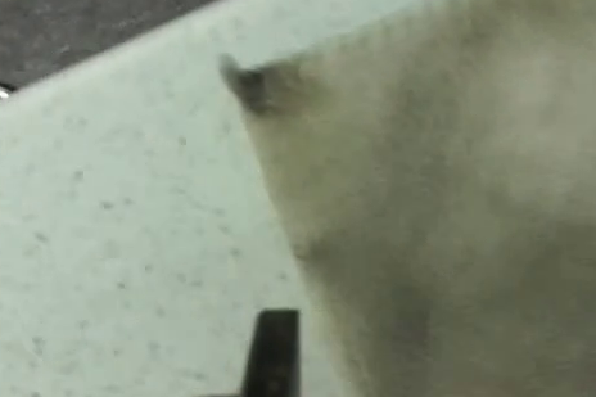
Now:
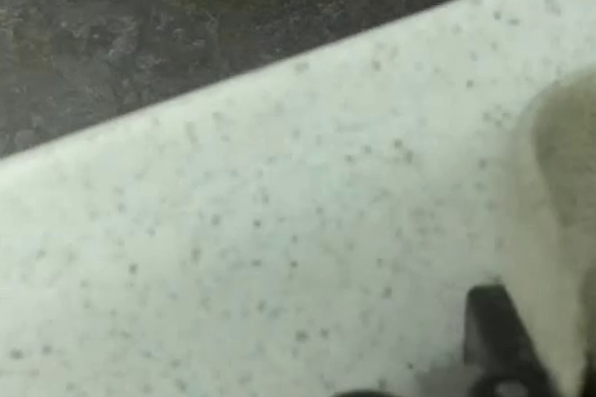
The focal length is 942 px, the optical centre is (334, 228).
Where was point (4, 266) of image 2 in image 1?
[94, 139]
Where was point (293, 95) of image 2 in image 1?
[292, 0]
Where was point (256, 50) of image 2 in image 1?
out of view
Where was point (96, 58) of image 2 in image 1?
out of view
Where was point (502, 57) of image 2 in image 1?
out of view
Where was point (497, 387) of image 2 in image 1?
on the gripper
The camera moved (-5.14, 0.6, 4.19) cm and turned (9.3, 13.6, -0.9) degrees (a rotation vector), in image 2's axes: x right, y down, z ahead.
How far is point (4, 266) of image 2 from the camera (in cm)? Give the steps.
Same point in image 1: (94, 139)
Lens distortion: small
With the camera's turn undone = (94, 139) rotated by (-9.3, -13.6, 0.9) degrees = (-164, 286)
Parallax in x = -164 - 4 = -168 px
Pixels from centre = -164 - 334 = -498 px
Depth = (focal length * move right - pixels from centre * move ahead) / parallax = (942 * (-5.14) - (-498) * 4.19) / (-168) = (-4841.88 - (-2086.62)) / (-168) = -2755.26 / (-168) = 16.4 cm
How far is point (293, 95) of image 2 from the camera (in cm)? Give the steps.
Same point in image 1: (292, 0)
Lens distortion: small
With the camera's turn undone = (292, 0) rotated by (-9.3, -13.6, 0.9) degrees = (67, 150)
Parallax in x = 67 - 293 = -226 px
Pixels from centre = 67 - 334 = -267 px
Depth = (focal length * move right - pixels from centre * move ahead) / parallax = (942 * (-5.14) - (-267) * 4.19) / (-226) = (-4841.88 - (-1118.73)) / (-226) = -3723.15 / (-226) = 16.5 cm
